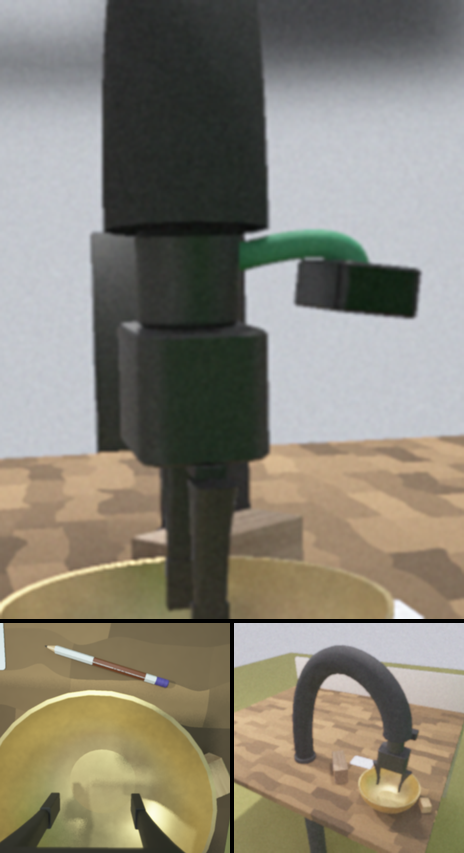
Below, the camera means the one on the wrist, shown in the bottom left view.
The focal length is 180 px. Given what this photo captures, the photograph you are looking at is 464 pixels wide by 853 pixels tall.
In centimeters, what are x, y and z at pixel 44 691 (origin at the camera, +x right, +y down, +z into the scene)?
(-7.9, -5.3, 19.7)

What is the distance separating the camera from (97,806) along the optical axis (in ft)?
0.683

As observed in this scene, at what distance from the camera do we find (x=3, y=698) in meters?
0.199

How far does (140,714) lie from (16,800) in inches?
5.76

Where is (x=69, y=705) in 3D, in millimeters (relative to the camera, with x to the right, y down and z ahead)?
(-39, -28, 150)

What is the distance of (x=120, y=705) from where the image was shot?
5.96 inches

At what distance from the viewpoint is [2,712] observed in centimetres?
20.1

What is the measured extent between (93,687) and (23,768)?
0.363 ft

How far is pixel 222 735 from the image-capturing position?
7.82 inches

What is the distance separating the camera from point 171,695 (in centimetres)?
19.5

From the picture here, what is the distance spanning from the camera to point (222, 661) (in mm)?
189

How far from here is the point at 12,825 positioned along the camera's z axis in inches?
6.57

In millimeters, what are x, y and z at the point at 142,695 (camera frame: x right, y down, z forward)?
(30, -47, 195)

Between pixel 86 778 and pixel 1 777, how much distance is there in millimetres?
84

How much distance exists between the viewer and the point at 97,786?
205 mm
